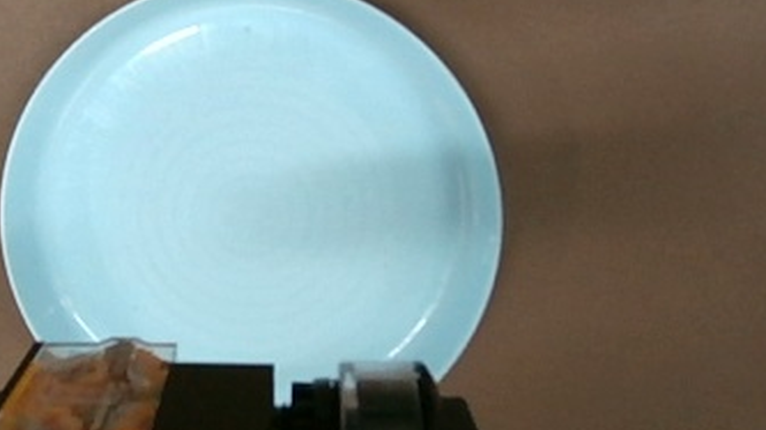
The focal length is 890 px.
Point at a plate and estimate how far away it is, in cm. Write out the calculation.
Location: (251, 178)
Opposite edges: (20, 123), (500, 240)
Apparent size = √((500 − 20)² + (240 − 123)²) = 494 px
Physical size ≈ 18.1 cm
Distance from the camera = focal length × physical size ÷ apparent size = 890 × 18.1 ÷ 494 = 32.6 cm
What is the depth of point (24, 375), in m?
0.15
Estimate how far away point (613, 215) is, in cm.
34.4
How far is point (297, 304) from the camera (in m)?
0.35
